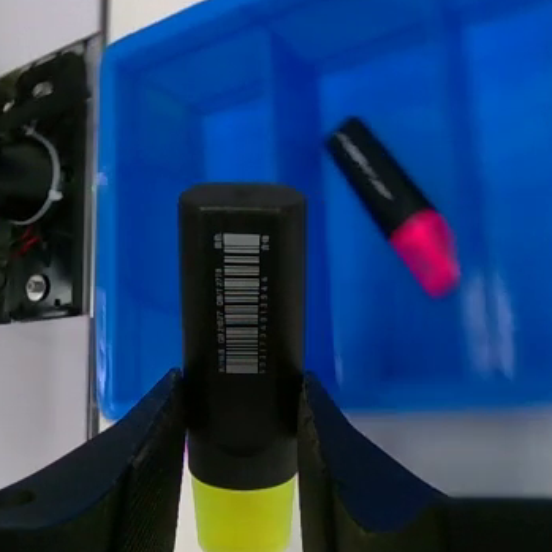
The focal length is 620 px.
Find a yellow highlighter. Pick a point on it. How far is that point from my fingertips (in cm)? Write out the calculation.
Where the fingertips would meet: at (244, 384), depth: about 14.9 cm
Yellow highlighter: at (241, 230), depth: about 11.7 cm
Forward = object depth - fingertip depth = 11.7 - 14.9 = -3.2 cm
Right of the fingertips: about 0.1 cm
Down from the fingertips: about -3.3 cm
Straight-line distance = sqrt(forward^2 + right^2 + down^2) = sqrt((-3.2)^2 + 0.1^2 + (-3.3)^2) = 4.6 cm
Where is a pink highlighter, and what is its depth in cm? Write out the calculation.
Position in the image: (405, 217)
Edges: (376, 222), (419, 190)
Span in the image = sqrt((419 - 376)^2 + (222 - 190)^2) = 54 px
True span: about 2.6 cm
Distance from the camera = focal length * true span / span in the image = 620 * 2.6 / 54 = 29.9 cm
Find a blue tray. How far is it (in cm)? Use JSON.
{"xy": [437, 35], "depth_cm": 30.8}
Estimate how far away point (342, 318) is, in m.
0.33
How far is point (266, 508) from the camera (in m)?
0.15
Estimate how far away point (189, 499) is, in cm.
37.6
